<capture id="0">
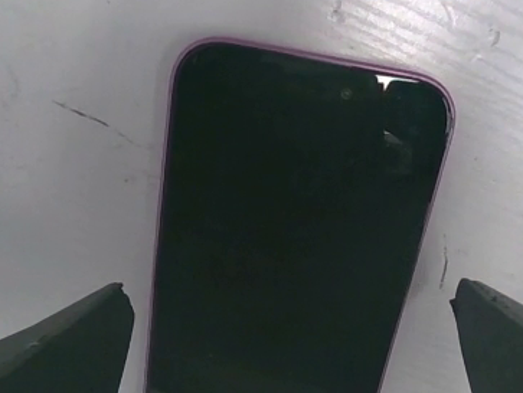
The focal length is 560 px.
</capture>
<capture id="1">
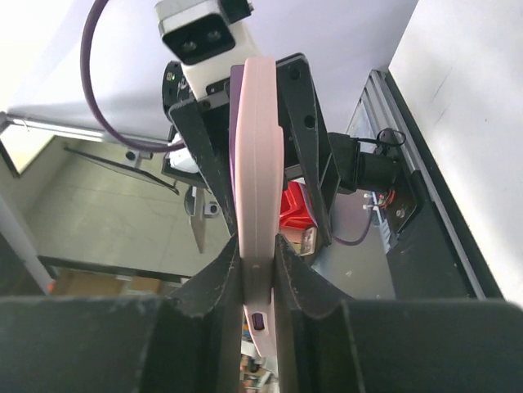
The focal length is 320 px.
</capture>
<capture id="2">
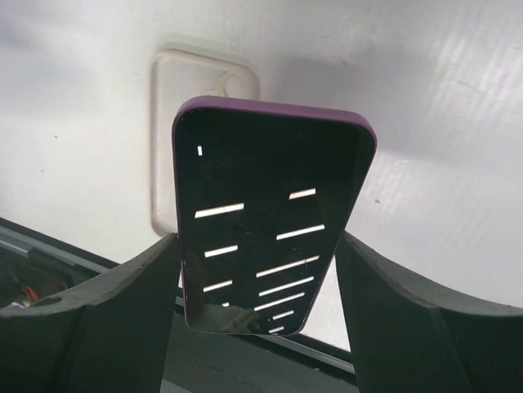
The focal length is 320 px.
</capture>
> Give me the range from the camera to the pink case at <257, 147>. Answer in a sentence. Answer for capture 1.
Looking through the camera, the pink case at <257, 147> is about 0.088 m away.
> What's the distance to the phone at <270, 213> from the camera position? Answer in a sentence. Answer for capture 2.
The phone at <270, 213> appears at a camera distance of 0.132 m.
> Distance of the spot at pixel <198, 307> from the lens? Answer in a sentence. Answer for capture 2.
The spot at pixel <198, 307> appears at a camera distance of 0.164 m.
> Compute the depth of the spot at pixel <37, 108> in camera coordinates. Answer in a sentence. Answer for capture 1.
The depth of the spot at pixel <37, 108> is 0.849 m.
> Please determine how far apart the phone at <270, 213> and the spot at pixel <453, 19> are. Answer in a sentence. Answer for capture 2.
The spot at pixel <453, 19> lies at a distance from the phone at <270, 213> of about 0.131 m.
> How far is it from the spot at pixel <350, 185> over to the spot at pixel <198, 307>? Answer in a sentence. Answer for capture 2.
As the crow flies, the spot at pixel <350, 185> to the spot at pixel <198, 307> is 0.099 m.
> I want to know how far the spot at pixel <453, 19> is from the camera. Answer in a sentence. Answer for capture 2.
Along the camera's viewing axis, the spot at pixel <453, 19> is 0.154 m out.
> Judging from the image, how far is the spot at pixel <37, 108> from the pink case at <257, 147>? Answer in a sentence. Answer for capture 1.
The spot at pixel <37, 108> and the pink case at <257, 147> are 0.998 m apart.
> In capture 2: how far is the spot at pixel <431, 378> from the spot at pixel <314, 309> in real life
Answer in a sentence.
The vector from the spot at pixel <314, 309> to the spot at pixel <431, 378> has a length of 0.206 m.
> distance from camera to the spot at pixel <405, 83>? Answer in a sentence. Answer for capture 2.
From where the picture was taken, the spot at pixel <405, 83> is about 0.173 m away.
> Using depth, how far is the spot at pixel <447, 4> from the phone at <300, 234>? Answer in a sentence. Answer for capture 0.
The phone at <300, 234> lies at a distance from the spot at pixel <447, 4> of about 0.071 m.
